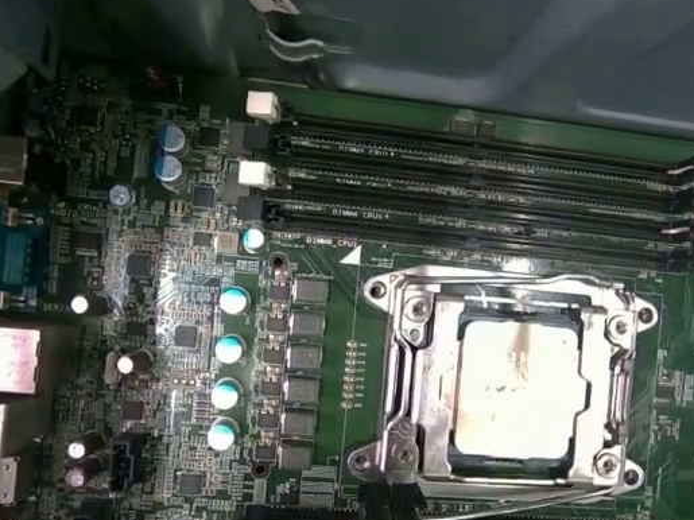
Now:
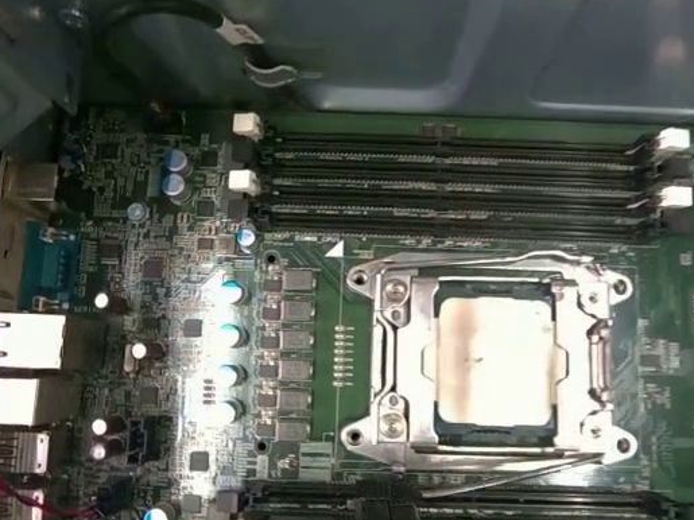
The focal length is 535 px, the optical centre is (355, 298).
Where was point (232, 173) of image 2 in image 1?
[243, 163]
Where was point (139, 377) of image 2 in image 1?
[121, 390]
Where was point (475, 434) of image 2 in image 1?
[488, 465]
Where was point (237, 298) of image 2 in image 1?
[242, 308]
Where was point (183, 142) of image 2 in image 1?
[179, 113]
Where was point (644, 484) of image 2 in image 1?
[645, 514]
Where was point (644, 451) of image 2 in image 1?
[649, 483]
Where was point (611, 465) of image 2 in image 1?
[616, 496]
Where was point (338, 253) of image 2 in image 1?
[355, 260]
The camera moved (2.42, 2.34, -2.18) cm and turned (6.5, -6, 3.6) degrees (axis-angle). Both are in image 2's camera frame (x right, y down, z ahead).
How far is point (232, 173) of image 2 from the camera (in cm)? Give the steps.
In image 1: (243, 163)
Lens distortion: small
With the camera's turn undone = (243, 163) rotated by (-6.5, 6, -3.6) degrees = (296, 233)
Disparity in x = 296 - 232 = 64 px
Pixels from centre = 296 - 355 = -59 px
Depth = (focal length × move right - pixels from centre × move ahead) / disparity = (535 × 2.42 - (-59) × (-2.18)) / 64 = (1294.7 - 128.62) / 64 = 1166.08 / 64 = 18.2 cm
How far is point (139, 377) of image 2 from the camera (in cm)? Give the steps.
In image 1: (121, 390)
Lens distortion: small
With the camera's turn undone = (121, 390) rotated by (-6.5, 6, -3.6) degrees = (188, 462)
Disparity in y = 462 - 377 = 85 px
Pixels from centre = 462 - 298 = 164 px
Depth = (focal length × move down - pixels from centre × move ahead) / disparity = (535 × 2.34 - 164 × (-2.18)) / 85 = (1251.9 - (-357.52)) / 85 = 1609.42 / 85 = 18.9 cm
